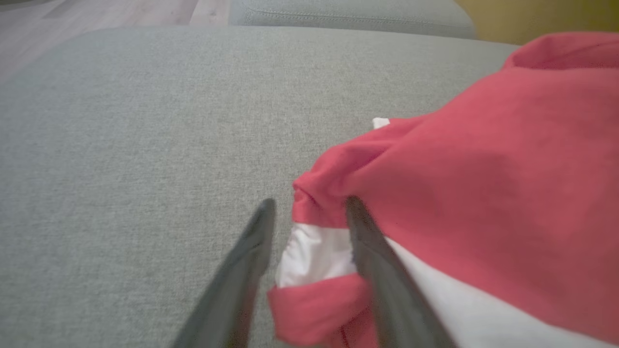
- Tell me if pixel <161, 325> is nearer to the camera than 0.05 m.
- no
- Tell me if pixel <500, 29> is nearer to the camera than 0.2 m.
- no
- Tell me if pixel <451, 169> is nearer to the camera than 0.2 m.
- yes
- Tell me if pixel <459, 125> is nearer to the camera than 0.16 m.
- yes
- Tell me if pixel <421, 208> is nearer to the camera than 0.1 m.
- yes
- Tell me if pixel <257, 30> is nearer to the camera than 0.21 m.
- no
